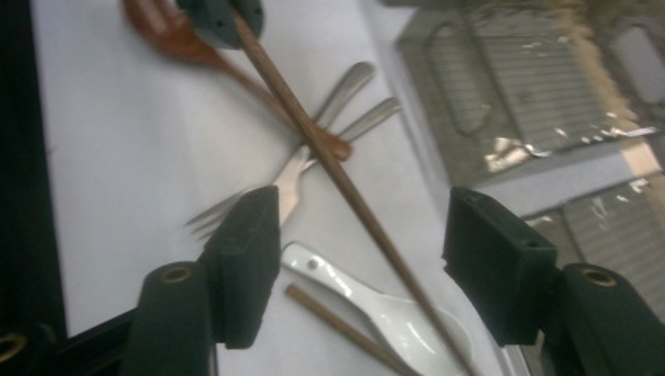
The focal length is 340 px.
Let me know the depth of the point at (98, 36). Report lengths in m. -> about 0.223 m
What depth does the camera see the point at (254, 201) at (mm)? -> about 90 mm
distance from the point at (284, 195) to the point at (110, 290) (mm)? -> about 108 mm
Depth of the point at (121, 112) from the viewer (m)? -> about 0.213 m
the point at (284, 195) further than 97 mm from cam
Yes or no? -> yes
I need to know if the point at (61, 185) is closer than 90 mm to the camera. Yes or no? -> no
